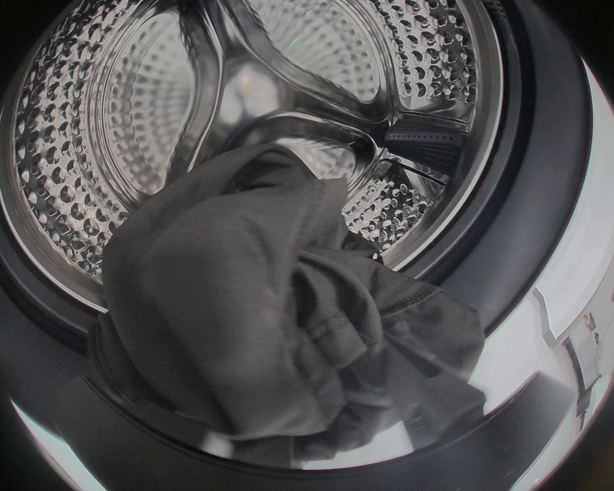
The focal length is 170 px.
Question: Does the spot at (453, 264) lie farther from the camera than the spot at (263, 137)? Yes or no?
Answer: no

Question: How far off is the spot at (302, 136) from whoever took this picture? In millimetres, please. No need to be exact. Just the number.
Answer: 218

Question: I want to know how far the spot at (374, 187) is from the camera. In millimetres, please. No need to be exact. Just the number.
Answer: 291

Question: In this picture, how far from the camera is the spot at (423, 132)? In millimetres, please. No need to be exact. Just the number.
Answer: 167

